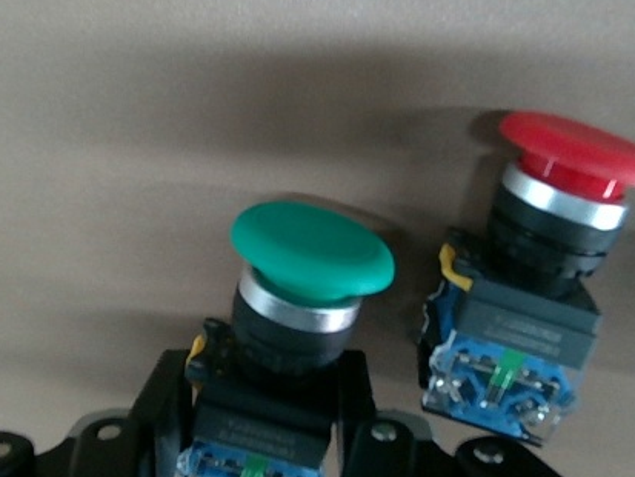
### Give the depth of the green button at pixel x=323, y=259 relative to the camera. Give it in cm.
13.5 cm

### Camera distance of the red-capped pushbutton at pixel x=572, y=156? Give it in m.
0.132 m

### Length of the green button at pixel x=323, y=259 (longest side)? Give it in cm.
3.9 cm

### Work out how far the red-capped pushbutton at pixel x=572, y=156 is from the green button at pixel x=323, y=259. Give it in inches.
2.4 in

